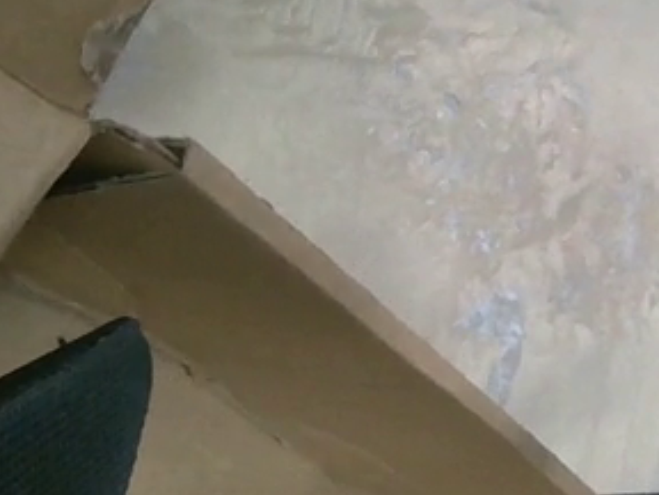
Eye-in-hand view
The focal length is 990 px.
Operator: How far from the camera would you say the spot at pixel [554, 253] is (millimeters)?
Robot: About 301 millimeters.
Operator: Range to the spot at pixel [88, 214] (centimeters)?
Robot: Roughly 15.1 centimeters from the viewpoint.
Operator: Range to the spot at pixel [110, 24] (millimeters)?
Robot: Somewhere near 116 millimeters.
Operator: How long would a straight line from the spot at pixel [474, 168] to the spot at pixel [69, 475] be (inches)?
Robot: The distance is about 6.7 inches.
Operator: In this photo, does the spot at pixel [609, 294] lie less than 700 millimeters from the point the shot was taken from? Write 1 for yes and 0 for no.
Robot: 1
